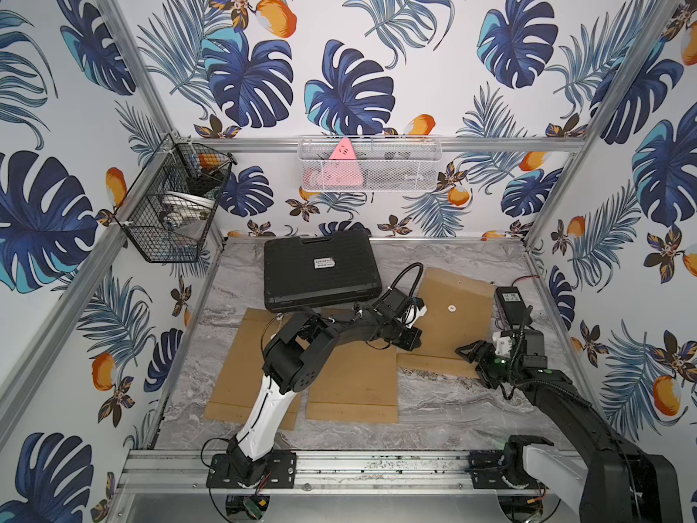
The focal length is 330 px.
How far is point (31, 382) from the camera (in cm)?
50.8
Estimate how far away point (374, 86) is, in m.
0.83
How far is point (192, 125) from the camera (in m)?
0.93
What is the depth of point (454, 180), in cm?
107.5
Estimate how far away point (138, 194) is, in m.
0.79
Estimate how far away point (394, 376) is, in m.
0.91
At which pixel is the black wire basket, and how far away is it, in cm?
(164, 214), 85.5 cm
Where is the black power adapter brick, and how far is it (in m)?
(516, 311), 1.020 m
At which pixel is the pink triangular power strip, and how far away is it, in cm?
(342, 168), 93.0 cm
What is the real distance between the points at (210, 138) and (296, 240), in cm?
39.6
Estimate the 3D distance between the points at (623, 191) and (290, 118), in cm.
89.8
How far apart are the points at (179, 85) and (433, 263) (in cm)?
92.2
